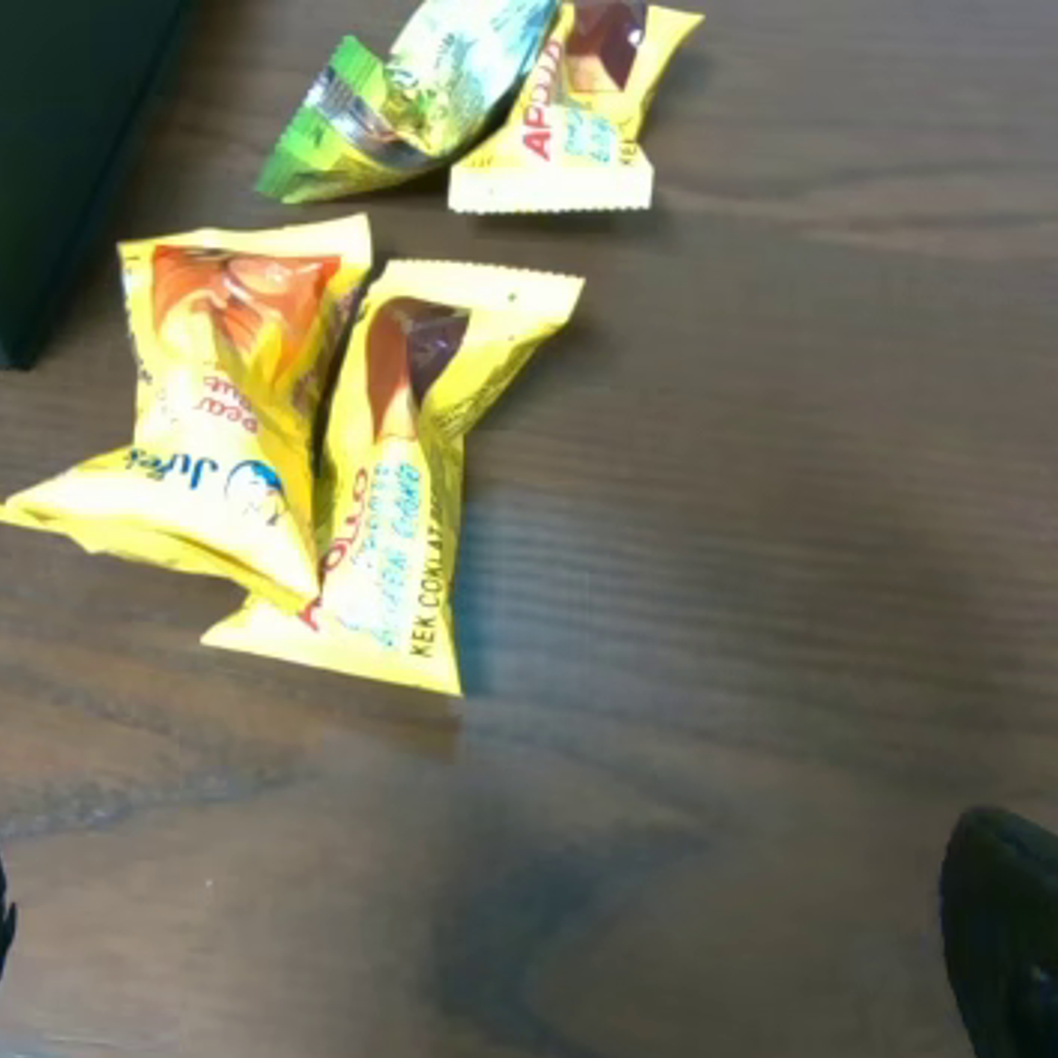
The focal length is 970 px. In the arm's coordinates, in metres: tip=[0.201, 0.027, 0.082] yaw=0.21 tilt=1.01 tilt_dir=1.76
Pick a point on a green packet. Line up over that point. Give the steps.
Green packet: at (396, 109)
Going straight down, the gripper lands at: (444, 1016)
Offset right in the image ≈ -0.016 m
Offset up in the image ≈ 0.213 m
Image right, in the arm's axes = (cos(yaw), sin(yaw)) = (cos(0.21), sin(0.21)) = (0.978, 0.208)
Image up, in the arm's axes = (-sin(yaw), cos(yaw)) = (-0.208, 0.978)
Move = offset right * image right + offset up * image up = -0.016 * (0.978, 0.208) + 0.213 * (-0.208, 0.978) = (-0.060, 0.205) m
New position = tip + move = (0.201, 0.027) + (-0.060, 0.205) = (0.141, 0.232) m
Length of the move = sqrt((-0.060)^2 + 0.205^2) = 0.214 m
Lined up before moving (within 0.02 m)? 0.214 >= 0.02, so no
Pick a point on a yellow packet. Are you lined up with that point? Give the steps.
Yellow packet: at (455, 318)
Going straight down, the gripper lands at: (444, 1016)
Offset right in the image ≈ 0.001 m
Offset up in the image ≈ 0.139 m
Image right, in the arm's axes = (cos(yaw), sin(yaw)) = (cos(0.21), sin(0.21)) = (0.978, 0.208)
Image up, in the arm's axes = (-sin(yaw), cos(yaw)) = (-0.208, 0.978)
Move = offset right * image right + offset up * image up = 0.001 * (0.978, 0.208) + 0.139 * (-0.208, 0.978) = (-0.028, 0.136) m
New position = tip + move = (0.201, 0.027) + (-0.028, 0.136) = (0.173, 0.163) m
Length of the move = sqrt((-0.028)^2 + 0.136^2) = 0.139 m
Lined up (within 0.02 m)? 0.139 >= 0.02, so no
